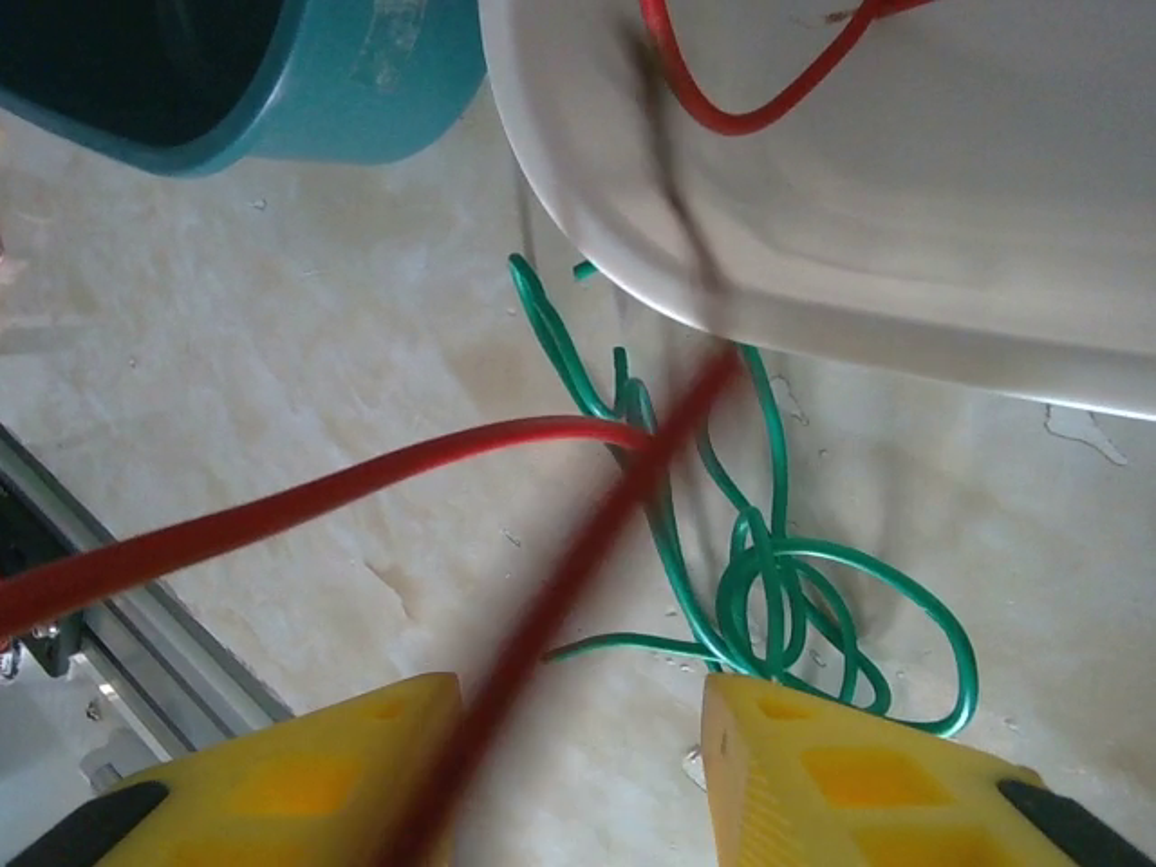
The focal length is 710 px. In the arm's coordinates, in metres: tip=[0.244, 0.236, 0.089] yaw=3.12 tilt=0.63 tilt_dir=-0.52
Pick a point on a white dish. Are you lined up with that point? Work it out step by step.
White dish: at (904, 201)
Where the gripper would land if lowered vertically: (759, 560)
Gap right in the picture ≈ 0.024 m
Gap up in the picture ≈ 0.073 m
Picture right, in the arm's axes = (cos(yaw), sin(yaw)) = (cos(3.12), sin(3.12)) = (-1.000, 0.022)
Picture up, in the arm's axes = (-sin(yaw), cos(yaw)) = (-0.022, -1.000)
Move = gap right × picture right + gap up × picture up = 0.024 × (-1.000, 0.022) + 0.073 × (-0.022, -1.000) = (-0.026, -0.072) m
Goal = tip + move = (0.244, 0.236) + (-0.026, -0.072) = (0.218, 0.164) m
Distance to move = √((-0.026)² + (-0.072)²) = 0.077 m
Lined up (within 0.02 m)? 0.077 ≥ 0.02, so no
